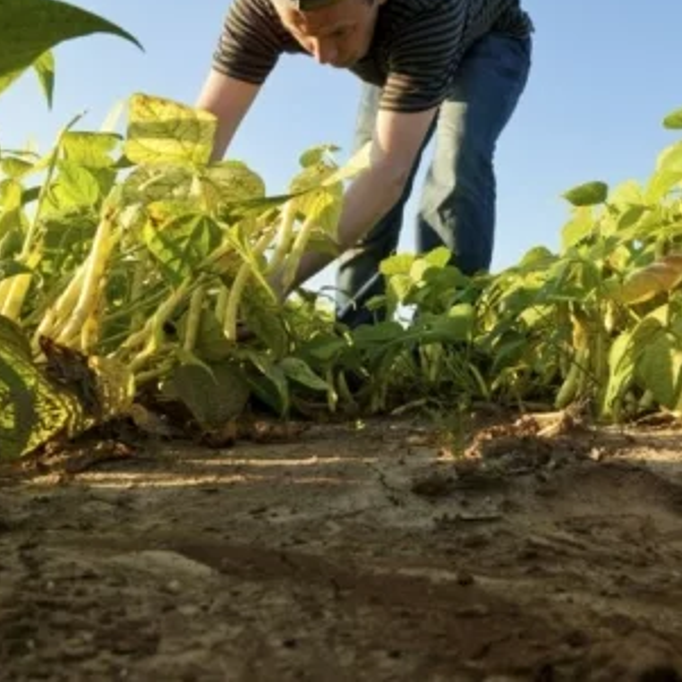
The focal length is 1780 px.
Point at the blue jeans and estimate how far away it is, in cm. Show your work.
Location: (447, 171)
Endpoints: (365, 322), (517, 37)
Apparent size = √((517 - 365)² + (322 - 37)²) = 323 px
Actual size ≈ 67.2 cm
Depth = focal length · actual size / apparent size = 1780 · 67.2 / 323 = 370.3 cm
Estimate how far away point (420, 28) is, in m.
3.294
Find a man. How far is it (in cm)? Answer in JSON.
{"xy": [402, 62], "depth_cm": 330.4}
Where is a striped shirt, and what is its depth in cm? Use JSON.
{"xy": [406, 21], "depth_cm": 331.6}
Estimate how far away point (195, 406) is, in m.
2.307
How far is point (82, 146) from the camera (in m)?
2.228
